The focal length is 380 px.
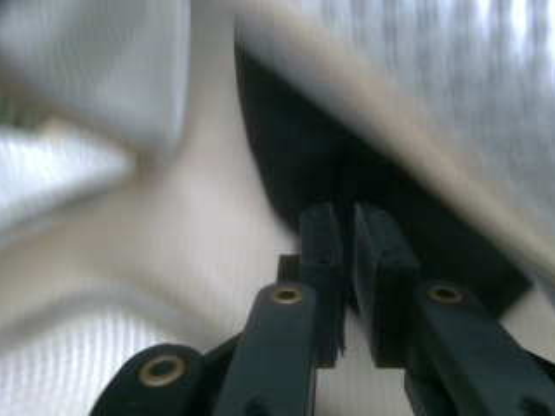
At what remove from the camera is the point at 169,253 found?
0.551ft

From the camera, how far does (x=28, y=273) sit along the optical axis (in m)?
0.168

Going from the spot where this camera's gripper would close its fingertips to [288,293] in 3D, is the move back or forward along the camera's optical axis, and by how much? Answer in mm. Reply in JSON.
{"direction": "back", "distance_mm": 38}

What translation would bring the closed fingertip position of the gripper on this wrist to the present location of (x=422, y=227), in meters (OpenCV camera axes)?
(0.044, 0.002, 0.045)

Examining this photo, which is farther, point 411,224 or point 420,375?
point 411,224

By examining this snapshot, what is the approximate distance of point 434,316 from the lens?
6.5 centimetres

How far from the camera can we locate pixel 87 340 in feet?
0.502

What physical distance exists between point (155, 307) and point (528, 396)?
0.455 feet

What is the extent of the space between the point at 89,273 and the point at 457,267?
0.513ft

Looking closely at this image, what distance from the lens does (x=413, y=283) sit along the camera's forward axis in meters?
0.075

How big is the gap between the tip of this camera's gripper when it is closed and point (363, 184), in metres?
0.056

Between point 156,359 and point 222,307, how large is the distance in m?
0.097

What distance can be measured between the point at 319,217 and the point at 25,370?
0.426 feet

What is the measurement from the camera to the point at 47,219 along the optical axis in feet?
0.590

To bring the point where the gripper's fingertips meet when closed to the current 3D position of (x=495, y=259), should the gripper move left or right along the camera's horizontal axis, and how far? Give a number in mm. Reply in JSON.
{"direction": "right", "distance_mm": 74}

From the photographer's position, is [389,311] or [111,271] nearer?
[389,311]

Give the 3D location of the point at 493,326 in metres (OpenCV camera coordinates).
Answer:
(0.036, 0.020, 0.060)

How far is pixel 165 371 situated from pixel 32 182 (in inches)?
6.42

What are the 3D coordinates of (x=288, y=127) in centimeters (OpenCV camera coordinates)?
(0.6, -3.7, 17.3)

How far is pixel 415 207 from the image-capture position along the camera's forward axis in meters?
0.157

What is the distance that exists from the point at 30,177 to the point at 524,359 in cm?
20.4

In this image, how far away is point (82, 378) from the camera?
0.482 feet

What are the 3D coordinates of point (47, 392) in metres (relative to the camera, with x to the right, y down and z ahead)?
(-0.084, 0.068, 0.146)

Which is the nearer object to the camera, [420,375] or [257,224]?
[420,375]

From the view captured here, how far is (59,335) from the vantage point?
0.155 metres
